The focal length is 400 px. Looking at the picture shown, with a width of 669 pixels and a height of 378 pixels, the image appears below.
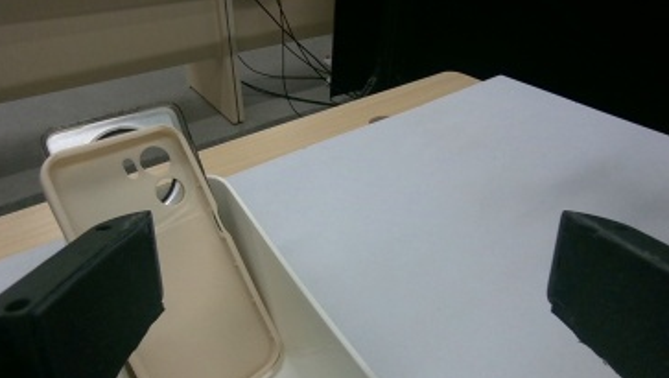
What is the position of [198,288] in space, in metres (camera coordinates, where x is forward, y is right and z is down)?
(0.242, -0.084, 0.061)

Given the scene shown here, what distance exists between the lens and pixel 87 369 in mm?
64

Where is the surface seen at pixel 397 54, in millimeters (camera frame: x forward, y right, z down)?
(1533, 237, -510)

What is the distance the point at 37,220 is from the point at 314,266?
296 millimetres

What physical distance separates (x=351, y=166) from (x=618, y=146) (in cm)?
33.5

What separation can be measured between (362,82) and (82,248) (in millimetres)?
1692

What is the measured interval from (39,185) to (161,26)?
777 mm

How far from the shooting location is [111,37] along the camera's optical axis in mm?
1418

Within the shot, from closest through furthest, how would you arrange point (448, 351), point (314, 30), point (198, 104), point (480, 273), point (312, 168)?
1. point (448, 351)
2. point (480, 273)
3. point (312, 168)
4. point (314, 30)
5. point (198, 104)

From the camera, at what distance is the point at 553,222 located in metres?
0.389

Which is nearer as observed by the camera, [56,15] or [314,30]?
[56,15]

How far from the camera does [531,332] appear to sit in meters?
0.290

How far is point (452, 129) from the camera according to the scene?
0.528 meters

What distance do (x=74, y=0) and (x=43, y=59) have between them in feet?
0.755

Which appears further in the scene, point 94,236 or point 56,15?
point 56,15

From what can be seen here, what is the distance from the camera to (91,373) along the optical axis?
0.064 m

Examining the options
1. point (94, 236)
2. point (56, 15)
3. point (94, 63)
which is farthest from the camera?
point (94, 63)

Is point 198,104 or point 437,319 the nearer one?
point 437,319

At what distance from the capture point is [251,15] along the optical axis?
5.422ft

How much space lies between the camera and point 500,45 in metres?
1.229

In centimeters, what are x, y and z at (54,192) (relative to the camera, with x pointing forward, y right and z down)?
(20.6, -14.8, 0.2)

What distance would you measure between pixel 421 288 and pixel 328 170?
0.179 m

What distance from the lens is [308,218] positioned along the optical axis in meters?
0.381
